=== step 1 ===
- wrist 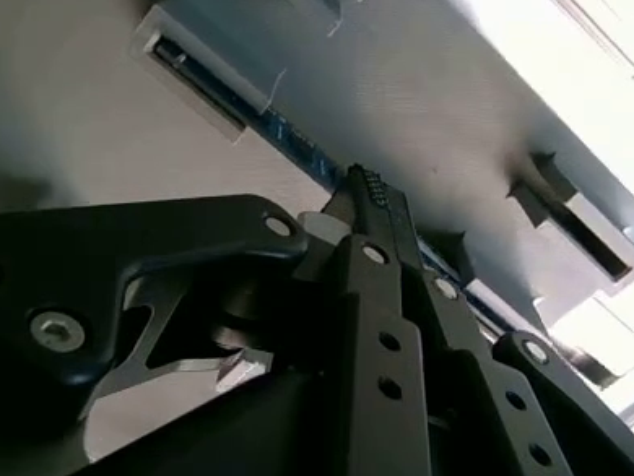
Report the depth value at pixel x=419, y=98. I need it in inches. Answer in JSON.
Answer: {"value_in": 7.2}
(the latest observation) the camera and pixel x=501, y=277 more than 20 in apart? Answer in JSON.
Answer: {"value": false}
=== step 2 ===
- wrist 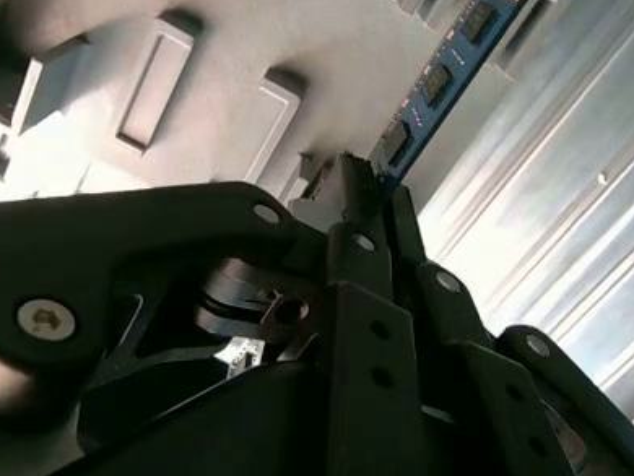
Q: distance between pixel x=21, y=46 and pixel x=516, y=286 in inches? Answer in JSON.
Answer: {"value_in": 9.8}
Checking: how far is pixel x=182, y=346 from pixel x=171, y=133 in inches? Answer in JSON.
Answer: {"value_in": 7.5}
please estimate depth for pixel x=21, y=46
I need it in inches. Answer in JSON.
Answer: {"value_in": 10.5}
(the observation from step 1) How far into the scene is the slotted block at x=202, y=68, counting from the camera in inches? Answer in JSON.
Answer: {"value_in": 6.2}
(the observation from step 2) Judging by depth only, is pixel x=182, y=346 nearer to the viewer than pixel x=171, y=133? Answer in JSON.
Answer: {"value": true}
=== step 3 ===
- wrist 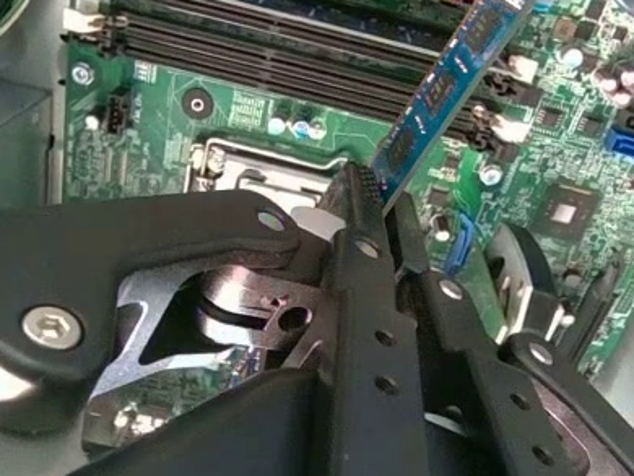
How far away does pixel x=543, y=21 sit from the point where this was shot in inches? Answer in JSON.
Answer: {"value_in": 8.7}
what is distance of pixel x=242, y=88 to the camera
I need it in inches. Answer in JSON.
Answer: {"value_in": 9.4}
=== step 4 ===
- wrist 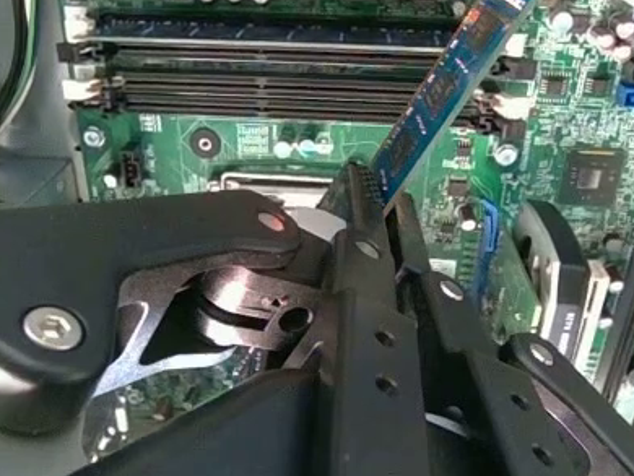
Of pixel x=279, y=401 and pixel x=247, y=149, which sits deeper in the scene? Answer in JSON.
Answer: {"value": "pixel x=247, y=149"}
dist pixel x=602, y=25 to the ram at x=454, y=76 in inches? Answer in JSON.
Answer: {"value_in": 4.0}
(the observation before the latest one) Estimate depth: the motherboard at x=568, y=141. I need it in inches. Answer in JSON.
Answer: {"value_in": 9.4}
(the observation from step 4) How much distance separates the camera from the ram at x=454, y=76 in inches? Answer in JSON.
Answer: {"value_in": 5.8}
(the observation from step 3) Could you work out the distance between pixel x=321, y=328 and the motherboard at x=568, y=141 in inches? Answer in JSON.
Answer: {"value_in": 6.8}
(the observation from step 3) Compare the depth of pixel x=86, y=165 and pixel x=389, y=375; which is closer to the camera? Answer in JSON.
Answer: {"value": "pixel x=389, y=375"}
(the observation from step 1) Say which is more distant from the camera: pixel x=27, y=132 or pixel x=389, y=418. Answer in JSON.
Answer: {"value": "pixel x=27, y=132"}
